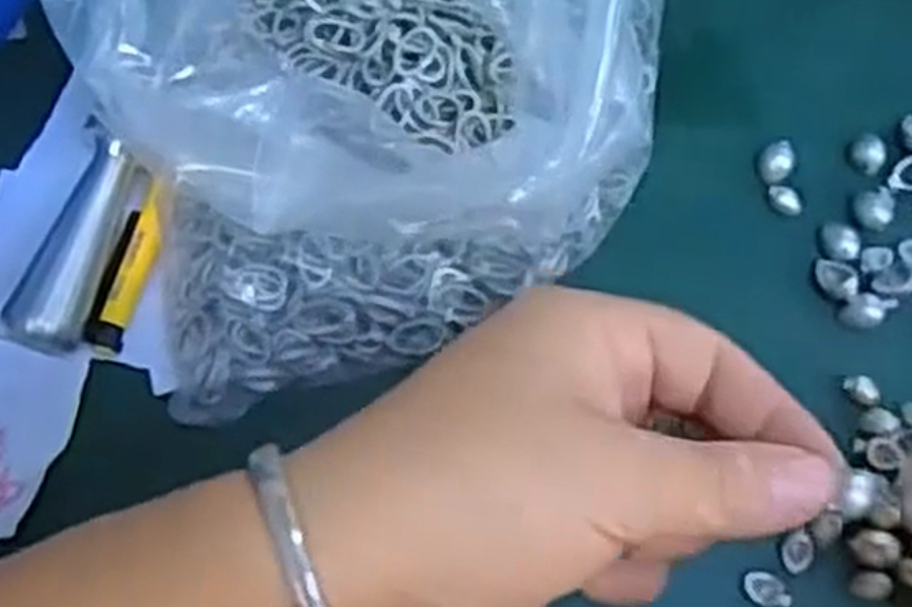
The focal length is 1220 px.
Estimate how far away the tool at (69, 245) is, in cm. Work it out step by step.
Edges: (132, 158), (27, 344)
Physical span across the view ~ 6.0 cm
Span in the image = sqrt((132 - 27)**2 + (344 - 158)**2) = 214 px
Distance from the camera = focal length * physical span / span in the image = 1220 * 6.0 / 214 = 34.2 cm
